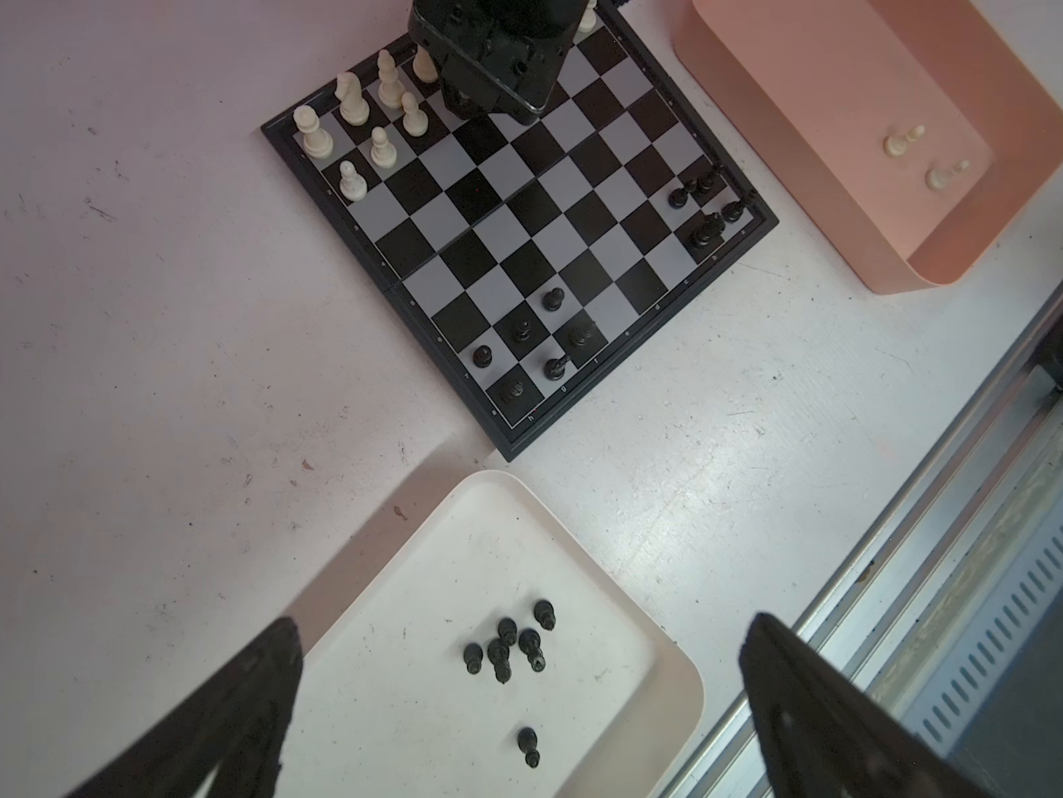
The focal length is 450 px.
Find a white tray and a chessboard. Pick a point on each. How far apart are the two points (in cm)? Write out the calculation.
White tray: at (402, 727), depth ≈ 26.7 cm
Chessboard: at (503, 211), depth ≈ 29.2 cm
Offset across the image ≈ 30.4 cm
Depth offset = 29.2 - 26.7 = 2.5 cm
Total distance = √(offset across the image² + depth offset²) = √(30.4² + 2.5²) = 30.5 cm
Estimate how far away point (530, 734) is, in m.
0.27
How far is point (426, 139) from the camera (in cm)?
29.2
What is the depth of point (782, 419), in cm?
32.3
